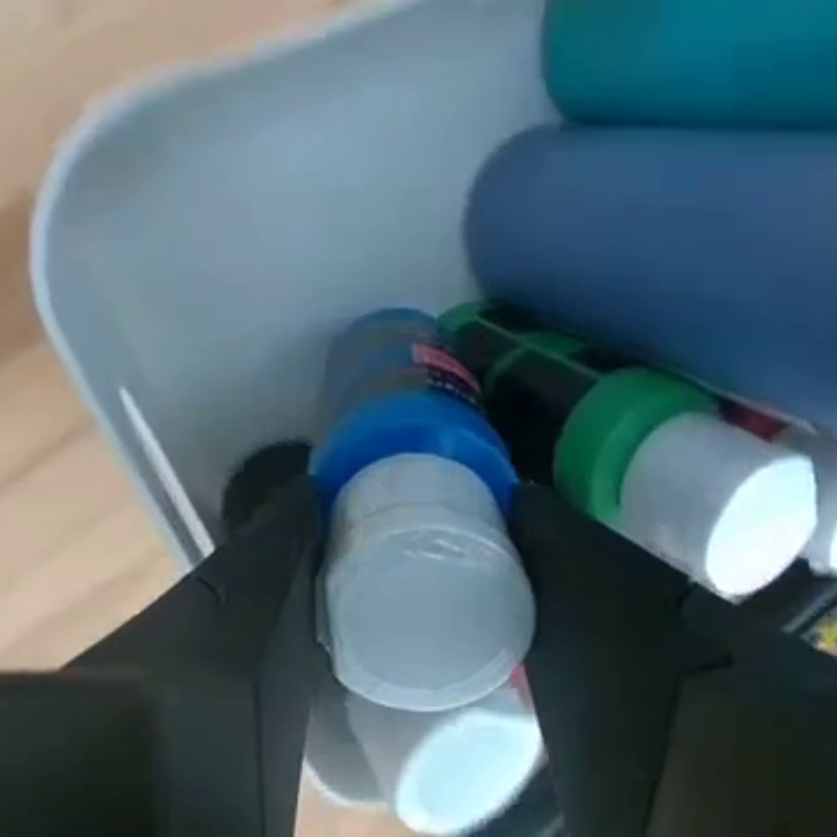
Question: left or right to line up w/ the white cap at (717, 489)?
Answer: Pretty sure it's right.

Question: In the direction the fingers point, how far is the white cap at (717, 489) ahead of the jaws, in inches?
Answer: Approx. 0.6 in.

